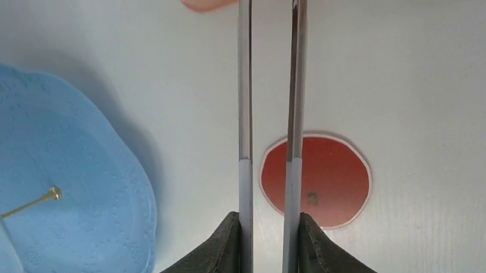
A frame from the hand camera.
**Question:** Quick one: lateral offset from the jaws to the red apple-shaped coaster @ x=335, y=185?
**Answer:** Something like 4.9 cm to the right.

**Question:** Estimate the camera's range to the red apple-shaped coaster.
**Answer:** I'd say 25.7 cm.

